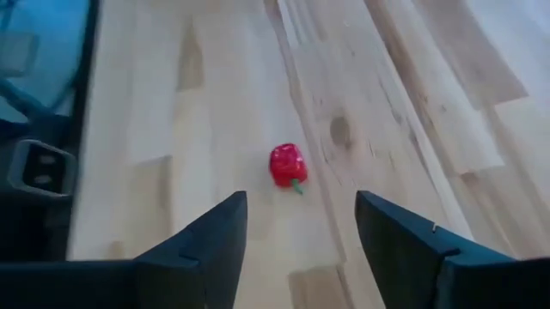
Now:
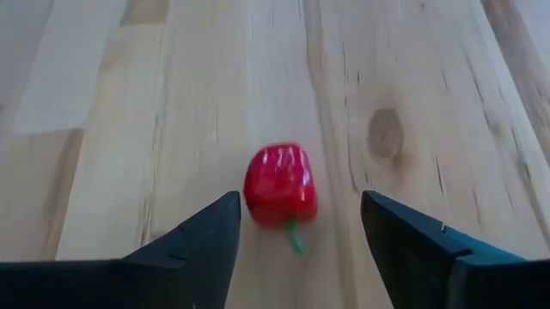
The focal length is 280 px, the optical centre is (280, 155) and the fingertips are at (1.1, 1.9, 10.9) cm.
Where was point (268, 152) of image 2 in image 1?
[278, 149]
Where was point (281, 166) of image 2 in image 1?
[286, 156]
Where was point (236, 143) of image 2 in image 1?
[257, 148]
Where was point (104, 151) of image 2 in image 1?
[186, 164]
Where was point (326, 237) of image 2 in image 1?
[314, 187]
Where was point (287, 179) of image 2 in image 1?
[290, 161]
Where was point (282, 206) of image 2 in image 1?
[289, 174]
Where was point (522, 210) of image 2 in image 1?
[415, 162]
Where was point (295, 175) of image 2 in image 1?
[293, 158]
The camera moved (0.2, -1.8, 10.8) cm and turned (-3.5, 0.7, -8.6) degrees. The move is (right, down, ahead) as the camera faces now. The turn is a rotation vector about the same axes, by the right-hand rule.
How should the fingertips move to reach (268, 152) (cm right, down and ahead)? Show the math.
Same point in image 1: (278, 149)
Lens distortion: small
Corrected for the turn = (278, 149) rotated by (3.5, -0.7, 8.6) degrees = (277, 131)
Parallax in y = 131 - 152 = -21 px
Pixels from centre = 131 - 155 = -24 px
Depth = (focal length * move down - pixels from centre * move ahead) / parallax = (280 * (-1.8) - (-24) * 10.8) / (-21) = (-504 - (-259.2)) / (-21) = -244.8 / (-21) = 11.7 cm
Right of the camera = (x - centre x) * depth / focal length = (268 - 280) * 11.7 / 280 = -0.5 cm
Down from the camera = (y - centre y) * depth / focal length = (152 - 155) * 11.7 / 280 = -0.1 cm
From the fingertips = (right, down, depth) - fingertips = (-0.5, -0.1, 11.7) - (1.1, 1.9, 10.9) = (-1.6, -2.0, 0.8) cm
Between the fingers? maybe
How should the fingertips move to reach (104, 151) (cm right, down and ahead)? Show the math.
Same point in image 1: (186, 164)
Lens distortion: small
Corrected for the turn = (186, 164) rotated by (3.5, -0.7, 8.6) degrees = (183, 132)
Parallax in x = 183 - 104 = 79 px
Pixels from centre = 183 - 280 = -97 px
Depth = (focal length * move right - pixels from centre * move ahead) / parallax = (280 * 0.2 - (-97) * 10.8) / 79 = (56 - (-1047.6)) / 79 = 1103.6 / 79 = 14.0 cm
Right of the camera = (x - centre x) * depth / focal length = (104 - 280) * 14.0 / 280 = -8.8 cm
Down from the camera = (y - centre y) * depth / focal length = (151 - 155) * 14.0 / 280 = -0.2 cm
From the fingertips = (right, down, depth) - fingertips = (-8.8, -0.2, 14.0) - (1.1, 1.9, 10.9) = (-9.9, -2.1, 3.1) cm
Between the fingers? no
